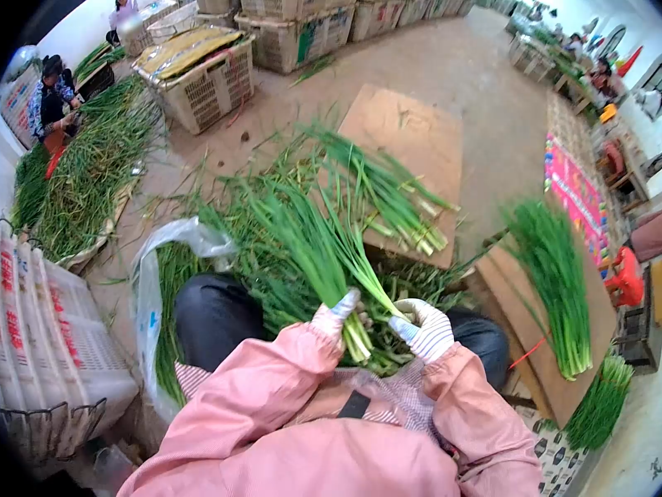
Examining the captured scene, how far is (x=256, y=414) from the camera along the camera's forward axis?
26.9cm

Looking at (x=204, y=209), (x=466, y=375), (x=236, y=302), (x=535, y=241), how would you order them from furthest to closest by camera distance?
1. (x=204, y=209)
2. (x=535, y=241)
3. (x=236, y=302)
4. (x=466, y=375)

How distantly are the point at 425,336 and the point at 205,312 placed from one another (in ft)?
1.102

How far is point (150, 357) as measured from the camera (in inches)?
20.03

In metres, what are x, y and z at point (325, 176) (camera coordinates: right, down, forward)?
(-0.013, -0.160, 0.556)

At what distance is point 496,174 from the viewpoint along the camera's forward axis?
1.067m

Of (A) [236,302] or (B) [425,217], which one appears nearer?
(A) [236,302]

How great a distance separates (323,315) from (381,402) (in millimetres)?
174

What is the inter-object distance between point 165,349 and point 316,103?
1.214 m

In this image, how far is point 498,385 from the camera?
68.4cm

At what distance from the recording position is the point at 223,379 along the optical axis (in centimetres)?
28.4

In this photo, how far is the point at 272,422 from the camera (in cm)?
28.4

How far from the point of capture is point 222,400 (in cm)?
25.1

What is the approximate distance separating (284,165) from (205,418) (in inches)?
36.48

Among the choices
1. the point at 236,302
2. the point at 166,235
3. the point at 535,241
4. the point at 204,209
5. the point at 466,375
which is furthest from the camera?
the point at 204,209

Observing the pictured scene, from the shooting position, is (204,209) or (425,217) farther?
(204,209)

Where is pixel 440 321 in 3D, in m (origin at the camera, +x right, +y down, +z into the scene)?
(0.158, 0.107, 0.334)

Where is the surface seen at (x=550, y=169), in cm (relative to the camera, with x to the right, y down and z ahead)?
(143.0, -53.2, 114.5)

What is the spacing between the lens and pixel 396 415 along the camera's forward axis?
12.45 inches

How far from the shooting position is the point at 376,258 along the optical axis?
1.945ft

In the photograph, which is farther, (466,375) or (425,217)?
(425,217)

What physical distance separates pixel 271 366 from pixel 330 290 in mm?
155

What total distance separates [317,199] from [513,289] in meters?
0.478
